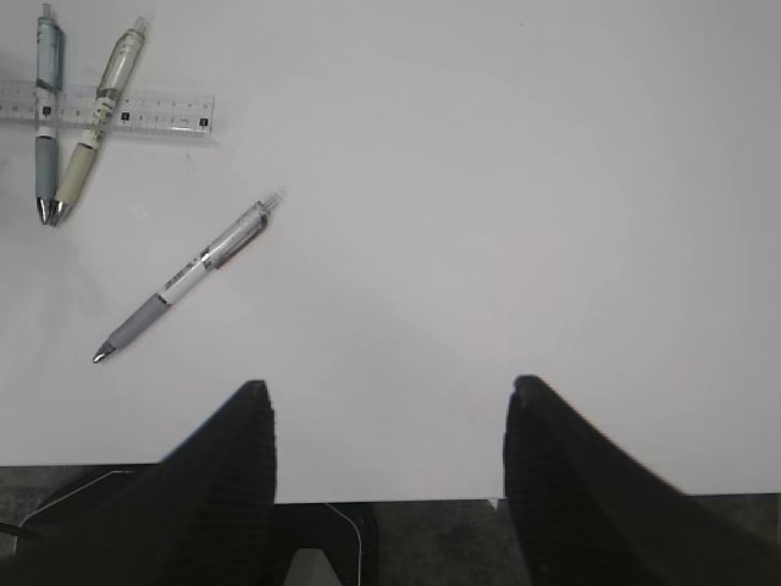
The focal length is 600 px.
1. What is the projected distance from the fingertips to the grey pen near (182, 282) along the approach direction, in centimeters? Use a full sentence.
In the pointing direction, the distance still to close between the jaws and the grey pen near (182, 282) is 23.8cm.
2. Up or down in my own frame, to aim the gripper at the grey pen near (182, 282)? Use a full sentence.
In gripper coordinates, pointing straight at the grey pen near (182, 282) requires the gripper to move down.
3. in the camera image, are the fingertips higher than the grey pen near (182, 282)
No.
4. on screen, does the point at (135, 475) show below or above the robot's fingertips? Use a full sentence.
In the picture, the point at (135, 475) is below the robot's fingertips.
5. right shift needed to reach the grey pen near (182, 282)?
No
